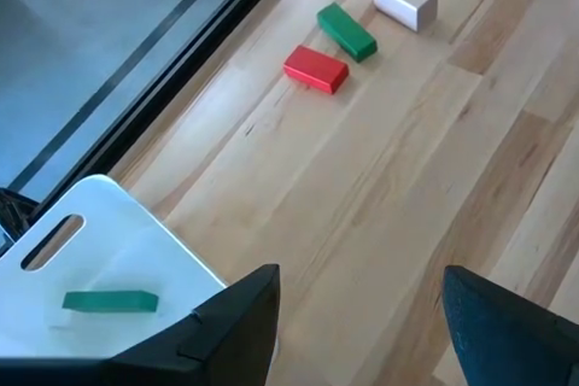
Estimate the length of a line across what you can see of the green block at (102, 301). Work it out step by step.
Actual size ≈ 7.7 cm
Edges: (63, 302), (157, 300)
Apparent size = sqrt((157 - 63)^2 + (302 - 300)^2) = 94 px
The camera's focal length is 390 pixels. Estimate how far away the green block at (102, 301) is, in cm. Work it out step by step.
Depth = focal length * actual size / apparent size = 390 * 7.7 / 94 = 31.9 cm
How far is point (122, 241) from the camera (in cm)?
35.3
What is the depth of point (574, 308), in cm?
27.2
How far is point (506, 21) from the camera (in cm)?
37.7
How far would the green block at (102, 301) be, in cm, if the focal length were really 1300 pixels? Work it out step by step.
Depth = focal length * actual size / apparent size = 1300 * 7.7 / 94 = 106.5 cm
